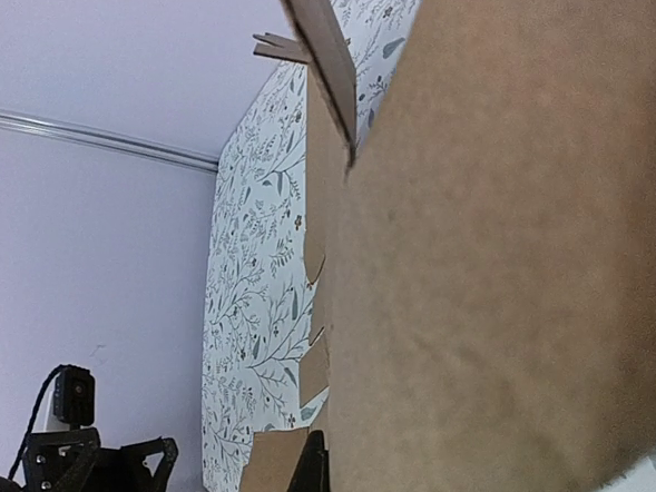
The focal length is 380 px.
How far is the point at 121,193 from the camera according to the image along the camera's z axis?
2.430 feet

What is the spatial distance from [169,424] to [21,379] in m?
0.31

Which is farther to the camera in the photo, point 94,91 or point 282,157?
point 94,91

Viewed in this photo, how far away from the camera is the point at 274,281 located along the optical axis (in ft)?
1.45

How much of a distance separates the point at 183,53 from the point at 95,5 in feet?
0.58

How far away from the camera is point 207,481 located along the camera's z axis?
1.850ft

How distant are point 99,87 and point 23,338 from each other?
504 millimetres

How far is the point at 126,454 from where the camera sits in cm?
26.0

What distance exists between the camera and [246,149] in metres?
0.65

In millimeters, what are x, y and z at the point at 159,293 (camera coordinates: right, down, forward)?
(-345, 97, 724)

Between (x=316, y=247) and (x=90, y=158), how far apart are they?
0.66 metres

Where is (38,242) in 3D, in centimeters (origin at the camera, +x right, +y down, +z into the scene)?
(-57.9, -0.9, 60.8)

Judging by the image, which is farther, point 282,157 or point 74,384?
point 282,157

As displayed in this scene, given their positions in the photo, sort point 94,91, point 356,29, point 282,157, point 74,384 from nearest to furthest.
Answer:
1. point 74,384
2. point 356,29
3. point 282,157
4. point 94,91

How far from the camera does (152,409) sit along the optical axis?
0.64 metres

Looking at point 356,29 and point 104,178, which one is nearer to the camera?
point 356,29

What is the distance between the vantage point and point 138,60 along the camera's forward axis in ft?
1.83

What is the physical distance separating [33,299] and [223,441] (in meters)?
0.45

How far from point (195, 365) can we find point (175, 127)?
19.77 inches

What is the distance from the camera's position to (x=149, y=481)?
0.25 meters

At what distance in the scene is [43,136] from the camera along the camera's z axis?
66.5cm

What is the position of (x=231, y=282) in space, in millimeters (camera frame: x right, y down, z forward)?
(-154, 57, 590)

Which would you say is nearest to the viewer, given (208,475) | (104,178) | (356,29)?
(356,29)
